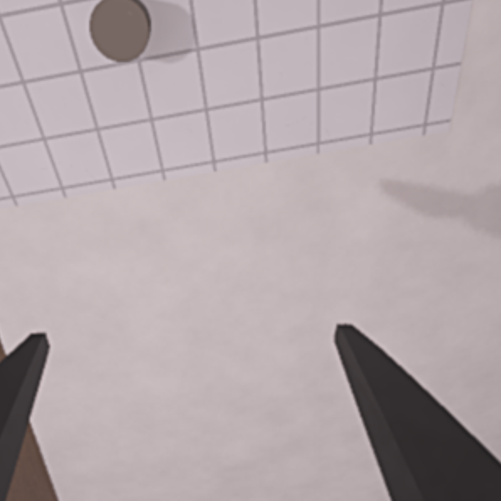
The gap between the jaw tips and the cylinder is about 20.6 cm.
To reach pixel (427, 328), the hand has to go right.
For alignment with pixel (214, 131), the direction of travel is right.
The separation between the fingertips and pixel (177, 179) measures 23.4 cm.
